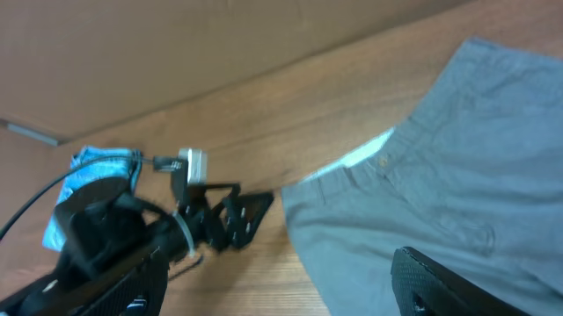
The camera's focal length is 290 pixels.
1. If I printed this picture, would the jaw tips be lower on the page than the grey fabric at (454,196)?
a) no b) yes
b) yes
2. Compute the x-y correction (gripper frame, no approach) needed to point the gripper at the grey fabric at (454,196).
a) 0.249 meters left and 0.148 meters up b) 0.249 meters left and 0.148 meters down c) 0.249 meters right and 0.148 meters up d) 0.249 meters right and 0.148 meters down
d) 0.249 meters right and 0.148 meters down
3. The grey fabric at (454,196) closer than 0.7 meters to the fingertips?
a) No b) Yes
b) Yes
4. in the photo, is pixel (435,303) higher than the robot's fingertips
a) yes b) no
b) no
